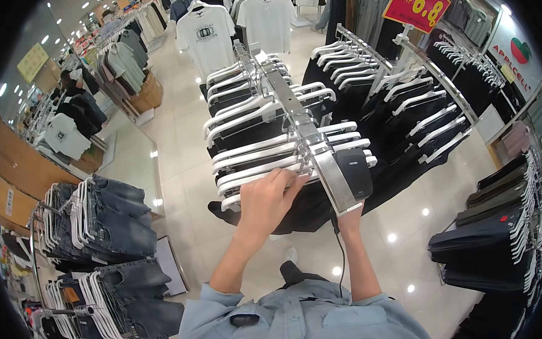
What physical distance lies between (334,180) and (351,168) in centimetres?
10.2

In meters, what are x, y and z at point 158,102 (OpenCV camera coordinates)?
(-1.634, -0.998, 2.283)

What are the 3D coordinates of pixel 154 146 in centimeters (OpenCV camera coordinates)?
(-140.6, -29.2, 197.4)

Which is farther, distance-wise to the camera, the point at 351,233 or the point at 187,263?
the point at 187,263

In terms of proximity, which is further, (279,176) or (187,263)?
(187,263)

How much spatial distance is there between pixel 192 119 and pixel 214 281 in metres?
2.237

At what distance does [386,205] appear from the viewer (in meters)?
1.466

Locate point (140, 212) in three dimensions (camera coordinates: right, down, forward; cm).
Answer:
(-97.0, 30.1, 113.1)

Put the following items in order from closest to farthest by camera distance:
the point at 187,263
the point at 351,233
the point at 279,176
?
the point at 279,176, the point at 351,233, the point at 187,263

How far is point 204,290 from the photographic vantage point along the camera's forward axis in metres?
0.341

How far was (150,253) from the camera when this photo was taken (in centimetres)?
101.2

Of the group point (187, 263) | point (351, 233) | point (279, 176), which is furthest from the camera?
point (187, 263)

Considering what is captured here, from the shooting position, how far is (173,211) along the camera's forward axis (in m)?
1.820

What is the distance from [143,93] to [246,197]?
8.235 feet

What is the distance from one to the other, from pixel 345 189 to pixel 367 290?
0.978 feet

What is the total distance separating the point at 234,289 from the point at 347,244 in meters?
0.267

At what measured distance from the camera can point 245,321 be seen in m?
0.273

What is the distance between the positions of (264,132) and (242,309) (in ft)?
1.544

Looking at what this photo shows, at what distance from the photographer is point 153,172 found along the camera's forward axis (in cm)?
183.0

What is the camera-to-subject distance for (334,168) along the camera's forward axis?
0.240 m

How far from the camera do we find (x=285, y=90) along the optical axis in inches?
12.08

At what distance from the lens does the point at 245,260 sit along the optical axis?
310 mm
